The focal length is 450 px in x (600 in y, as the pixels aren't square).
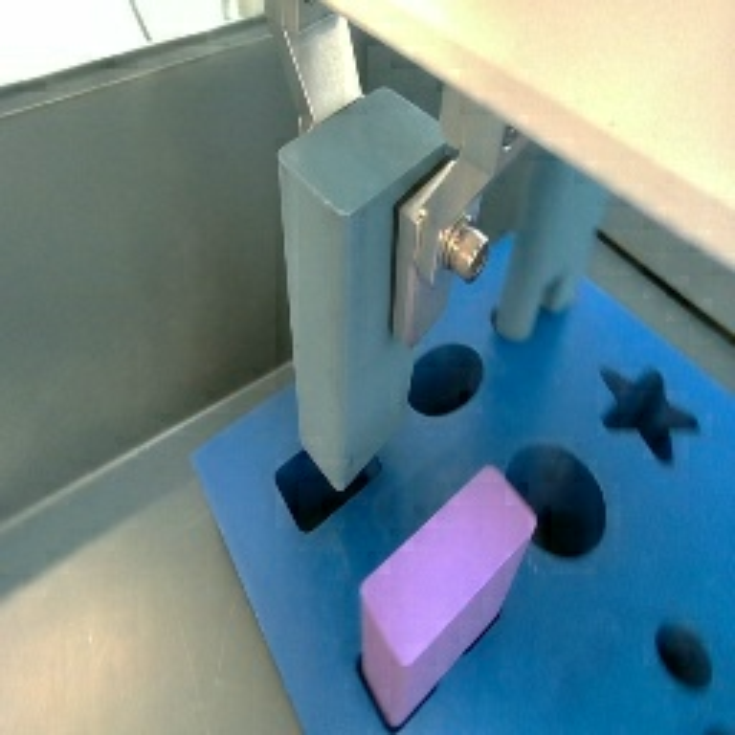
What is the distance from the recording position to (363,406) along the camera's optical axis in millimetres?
158

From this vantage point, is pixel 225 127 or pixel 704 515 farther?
pixel 225 127

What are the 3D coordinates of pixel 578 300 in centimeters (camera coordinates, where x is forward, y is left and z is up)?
(25.7, -12.7, 2.9)

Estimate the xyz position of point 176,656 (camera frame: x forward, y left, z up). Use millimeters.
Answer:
(209, 86, -102)

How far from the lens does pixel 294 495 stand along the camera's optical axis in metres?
0.22

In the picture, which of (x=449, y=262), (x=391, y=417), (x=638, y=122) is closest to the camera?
(x=638, y=122)

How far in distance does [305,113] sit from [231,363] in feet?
0.58

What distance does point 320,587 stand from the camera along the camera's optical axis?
175 mm

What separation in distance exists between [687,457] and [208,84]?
0.881 ft

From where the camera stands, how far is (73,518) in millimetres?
245

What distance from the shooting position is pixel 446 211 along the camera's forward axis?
0.12 metres

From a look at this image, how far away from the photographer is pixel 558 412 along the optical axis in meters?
0.22

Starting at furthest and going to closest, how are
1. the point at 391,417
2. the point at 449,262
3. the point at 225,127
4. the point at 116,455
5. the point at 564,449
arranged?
1. the point at 116,455
2. the point at 225,127
3. the point at 564,449
4. the point at 391,417
5. the point at 449,262

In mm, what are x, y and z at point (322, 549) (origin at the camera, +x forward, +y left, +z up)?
(183, 15, -56)

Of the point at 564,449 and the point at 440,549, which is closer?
the point at 440,549

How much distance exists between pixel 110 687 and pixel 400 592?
161 millimetres

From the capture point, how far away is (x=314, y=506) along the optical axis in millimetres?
233

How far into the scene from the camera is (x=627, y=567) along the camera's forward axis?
6.97 inches

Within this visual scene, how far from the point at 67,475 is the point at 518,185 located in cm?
34.6

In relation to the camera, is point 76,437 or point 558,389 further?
point 76,437

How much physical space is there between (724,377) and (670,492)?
0.486 ft

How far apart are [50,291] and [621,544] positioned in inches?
10.90

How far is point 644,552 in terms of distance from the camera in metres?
0.18
